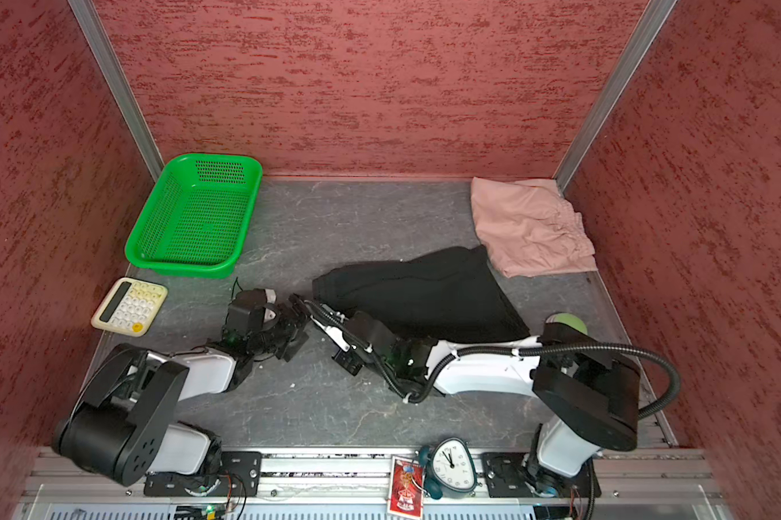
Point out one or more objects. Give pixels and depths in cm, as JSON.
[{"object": "pink shorts", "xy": [524, 226], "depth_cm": 108.7}, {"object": "aluminium front rail", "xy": [365, 507], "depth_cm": 72.6}, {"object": "red card packet", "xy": [406, 478], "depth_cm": 73.5}, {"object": "white teal alarm clock", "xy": [449, 469], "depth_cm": 72.9}, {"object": "green plastic basket", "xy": [196, 218], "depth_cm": 113.6}]
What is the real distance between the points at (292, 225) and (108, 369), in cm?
68.7
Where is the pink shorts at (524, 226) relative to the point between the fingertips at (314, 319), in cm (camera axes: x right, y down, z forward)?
53.5, -19.8, 18.2
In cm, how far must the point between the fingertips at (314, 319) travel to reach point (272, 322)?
12.3
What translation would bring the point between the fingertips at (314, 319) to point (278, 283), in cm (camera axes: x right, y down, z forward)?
-9.4, -6.1, 10.8
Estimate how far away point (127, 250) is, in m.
0.96
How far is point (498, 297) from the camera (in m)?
0.98
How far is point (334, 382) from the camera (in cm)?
86.3
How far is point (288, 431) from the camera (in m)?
0.81
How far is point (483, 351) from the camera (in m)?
0.55
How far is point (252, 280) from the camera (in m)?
1.02
